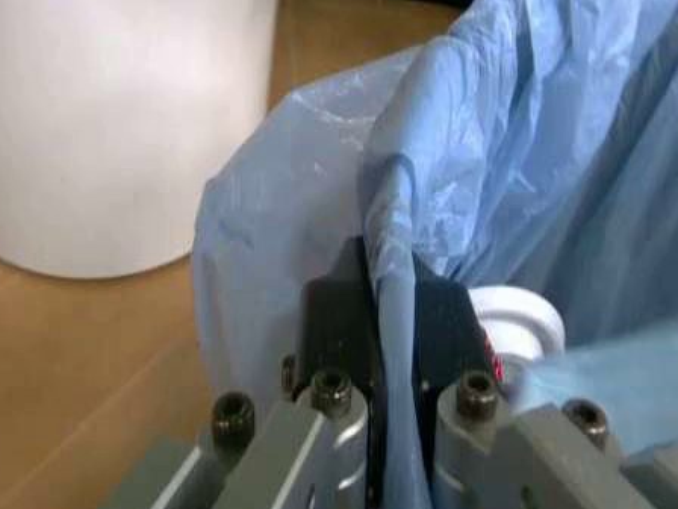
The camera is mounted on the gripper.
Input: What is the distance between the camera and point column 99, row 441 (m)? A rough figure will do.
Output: approx. 0.39 meters
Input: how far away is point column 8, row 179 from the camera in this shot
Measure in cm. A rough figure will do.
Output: approx. 40 centimeters
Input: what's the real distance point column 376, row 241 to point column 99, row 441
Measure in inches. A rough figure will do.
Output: approx. 14 inches
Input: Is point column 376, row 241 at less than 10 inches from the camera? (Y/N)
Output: Y
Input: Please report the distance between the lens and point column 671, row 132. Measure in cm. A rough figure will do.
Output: approx. 18 centimeters
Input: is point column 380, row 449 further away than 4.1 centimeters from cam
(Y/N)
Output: Y
